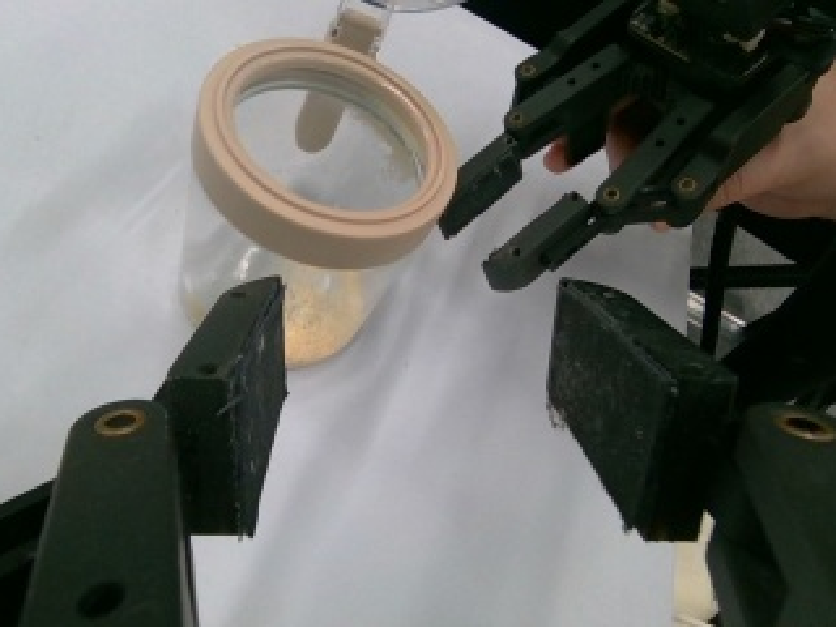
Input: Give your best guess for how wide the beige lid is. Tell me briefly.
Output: Around 0.076 m, I'd say.
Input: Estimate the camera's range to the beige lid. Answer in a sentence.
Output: The depth is 0.152 m.
